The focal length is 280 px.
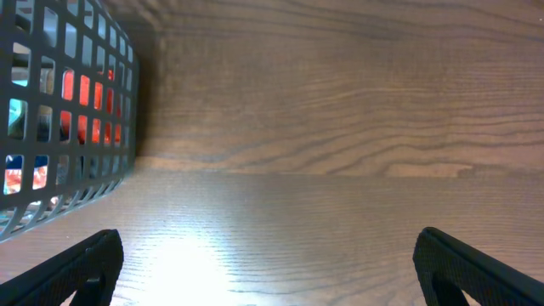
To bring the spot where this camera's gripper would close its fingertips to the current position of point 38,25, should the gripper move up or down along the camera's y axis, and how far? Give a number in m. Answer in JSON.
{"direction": "up", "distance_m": 0.120}

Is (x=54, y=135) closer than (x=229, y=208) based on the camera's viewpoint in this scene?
Yes

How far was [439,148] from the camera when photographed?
0.381m

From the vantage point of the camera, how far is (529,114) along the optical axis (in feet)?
1.248

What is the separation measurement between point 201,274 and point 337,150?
0.255 m

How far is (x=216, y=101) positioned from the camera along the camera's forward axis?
1.269 feet

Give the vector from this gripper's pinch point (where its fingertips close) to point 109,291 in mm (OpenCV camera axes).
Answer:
(-50, 9, -9)

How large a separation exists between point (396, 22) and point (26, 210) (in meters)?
0.460

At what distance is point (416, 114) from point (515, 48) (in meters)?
0.169

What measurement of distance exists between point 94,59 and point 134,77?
4.27 inches

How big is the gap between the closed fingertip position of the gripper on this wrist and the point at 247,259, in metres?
0.309

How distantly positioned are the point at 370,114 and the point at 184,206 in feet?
0.946

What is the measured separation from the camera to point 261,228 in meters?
0.381

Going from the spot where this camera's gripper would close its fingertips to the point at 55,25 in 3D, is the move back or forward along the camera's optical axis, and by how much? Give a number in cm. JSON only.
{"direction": "forward", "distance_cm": 10.8}

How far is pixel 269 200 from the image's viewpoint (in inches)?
15.04

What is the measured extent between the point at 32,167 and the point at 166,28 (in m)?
0.277

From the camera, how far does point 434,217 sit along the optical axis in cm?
37.8

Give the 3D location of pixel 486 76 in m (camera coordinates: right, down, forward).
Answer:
(0.304, -0.105, 0.383)

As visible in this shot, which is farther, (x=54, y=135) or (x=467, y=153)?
(x=467, y=153)

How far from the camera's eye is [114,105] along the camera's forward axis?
0.305 meters

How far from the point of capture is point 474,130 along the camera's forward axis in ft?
1.250

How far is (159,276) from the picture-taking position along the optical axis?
0.381 m

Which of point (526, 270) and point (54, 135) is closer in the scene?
point (54, 135)

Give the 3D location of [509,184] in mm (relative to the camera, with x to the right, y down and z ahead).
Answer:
(333, 46, 378)

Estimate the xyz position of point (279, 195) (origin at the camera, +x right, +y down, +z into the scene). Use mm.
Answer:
(14, 61, 382)
